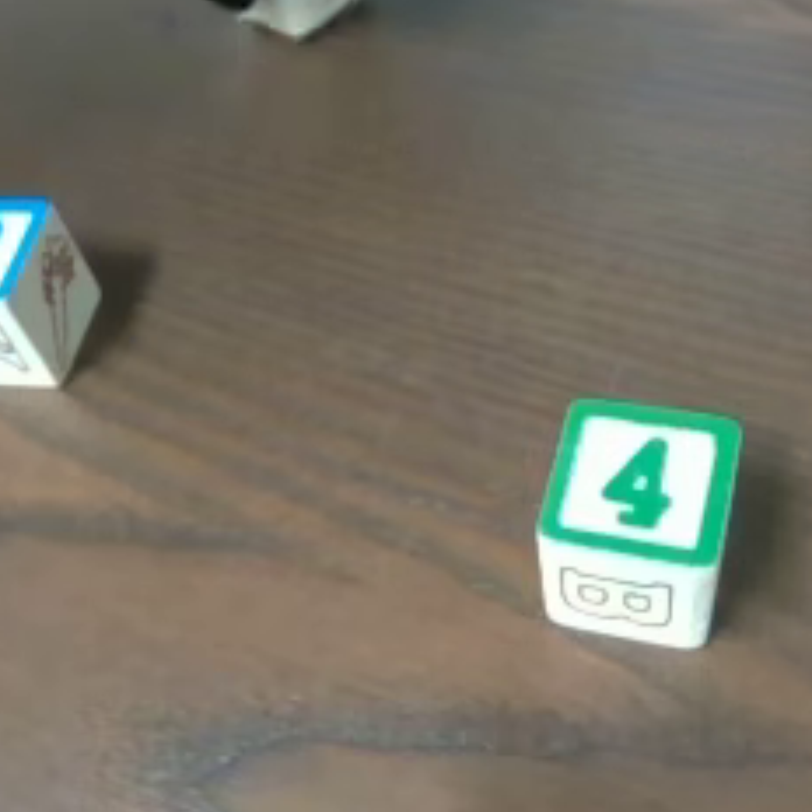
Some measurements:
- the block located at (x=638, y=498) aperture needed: 2.9 cm
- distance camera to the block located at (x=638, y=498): 18.7 cm
